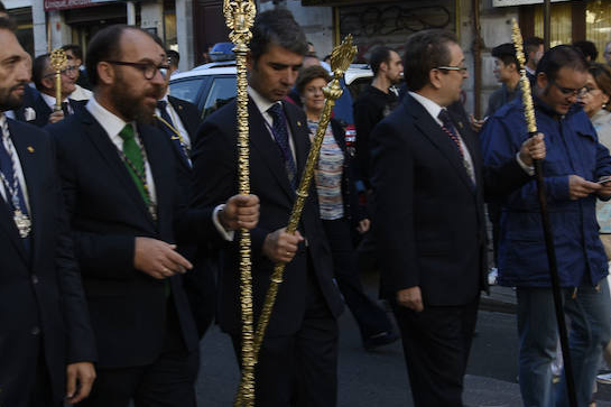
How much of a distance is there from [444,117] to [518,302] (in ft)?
3.36

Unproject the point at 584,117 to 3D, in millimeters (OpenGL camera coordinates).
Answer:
(1330, 413, -4782)

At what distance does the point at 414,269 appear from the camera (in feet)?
13.3

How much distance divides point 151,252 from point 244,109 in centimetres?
63

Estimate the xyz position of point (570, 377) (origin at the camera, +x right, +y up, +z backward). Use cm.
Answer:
(115, -76, -439)

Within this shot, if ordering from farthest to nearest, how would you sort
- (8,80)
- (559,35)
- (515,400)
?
1. (559,35)
2. (515,400)
3. (8,80)

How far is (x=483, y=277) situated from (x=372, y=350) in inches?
101

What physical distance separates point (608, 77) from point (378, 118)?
2.50 m

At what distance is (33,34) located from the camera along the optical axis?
22474 mm

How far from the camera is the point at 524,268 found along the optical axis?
14.9 ft

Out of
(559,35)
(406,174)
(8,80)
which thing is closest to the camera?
(8,80)

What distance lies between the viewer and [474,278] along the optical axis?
4.18m

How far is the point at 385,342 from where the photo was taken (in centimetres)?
672

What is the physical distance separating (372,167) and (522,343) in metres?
1.20

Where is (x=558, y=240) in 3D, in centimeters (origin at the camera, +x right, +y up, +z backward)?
(115, -17, -457)

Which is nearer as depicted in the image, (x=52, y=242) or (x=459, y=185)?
(x=52, y=242)

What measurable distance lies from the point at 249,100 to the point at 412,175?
75 cm

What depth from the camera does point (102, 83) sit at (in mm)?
3415

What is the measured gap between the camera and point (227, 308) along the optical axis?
3.83m

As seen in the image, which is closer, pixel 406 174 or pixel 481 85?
pixel 406 174

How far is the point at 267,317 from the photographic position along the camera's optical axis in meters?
3.63

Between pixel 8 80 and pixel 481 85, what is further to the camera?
pixel 481 85

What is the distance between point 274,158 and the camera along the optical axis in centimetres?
383
